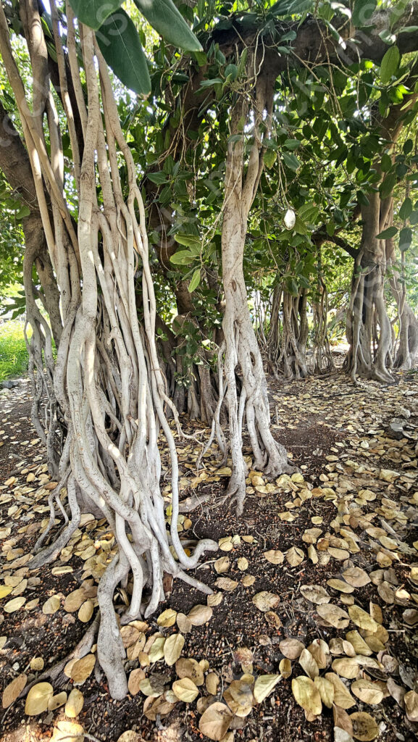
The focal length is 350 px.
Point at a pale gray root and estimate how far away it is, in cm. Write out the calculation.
Position in the image: (237, 304)
Edge pixels: (241, 512), (252, 82)
Apparent size = √((252 − 241)² + (512 − 82)²) = 430 px
Real size ≈ 181.4 cm
Distance = focal length × real size ÷ apparent size = 350 × 181.4 ÷ 430 = 147.7 cm
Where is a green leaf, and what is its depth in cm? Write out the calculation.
Position in the image: (124, 52)
Edge pixels: (109, 16), (143, 95)
Apparent size = √((143 − 109)² + (95 − 16)²) = 86 px
Real size ≈ 17.0 cm
Distance = focal length × real size ÷ apparent size = 350 × 17.0 ÷ 86 = 69.2 cm
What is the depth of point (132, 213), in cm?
107.8
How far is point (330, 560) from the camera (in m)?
1.101
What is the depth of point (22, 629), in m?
0.974
